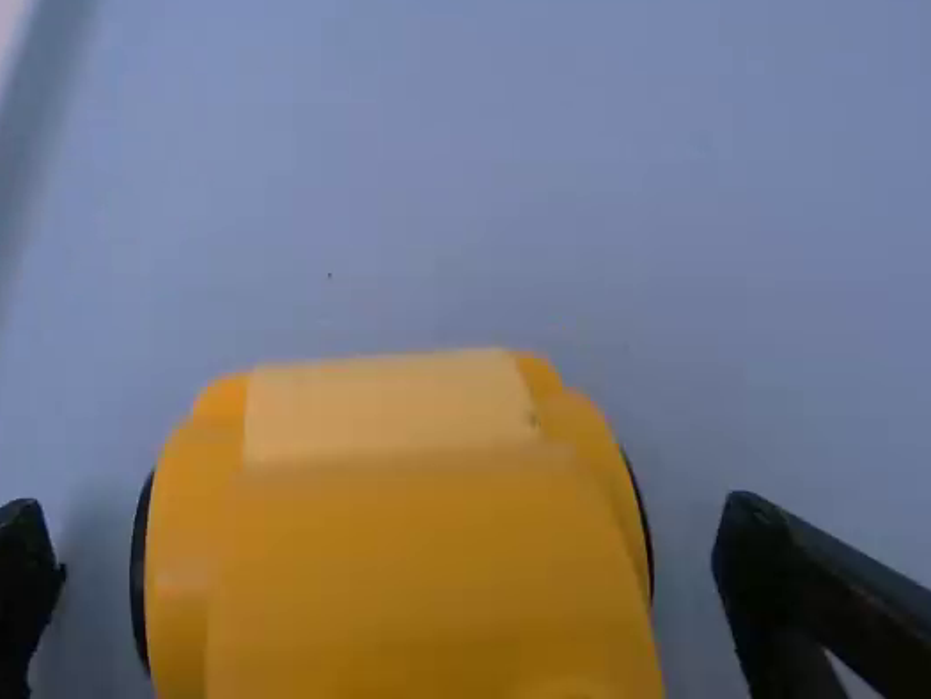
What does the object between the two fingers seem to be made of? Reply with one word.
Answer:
Plastic
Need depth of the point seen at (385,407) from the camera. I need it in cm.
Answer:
8.2 cm
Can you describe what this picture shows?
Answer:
A yellow-orange toy car with dark wheels sits on a plain bluish-grey surface, with a black gripper finger on either side of it.
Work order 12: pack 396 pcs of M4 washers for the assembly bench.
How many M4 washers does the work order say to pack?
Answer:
The work order says to pack 396 pcs.
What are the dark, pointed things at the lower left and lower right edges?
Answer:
They look like the fingers of the gripper.
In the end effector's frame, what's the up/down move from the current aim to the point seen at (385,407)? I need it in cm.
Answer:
up: 2.4 cm
